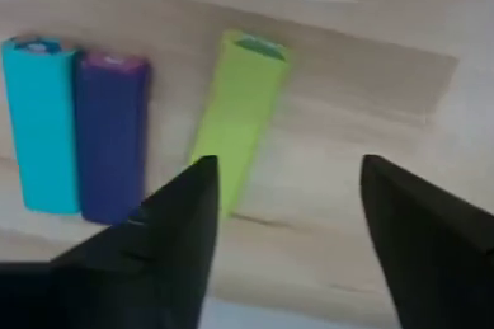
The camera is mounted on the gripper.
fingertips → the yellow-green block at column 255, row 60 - 47 millimetres
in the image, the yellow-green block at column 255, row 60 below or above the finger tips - above
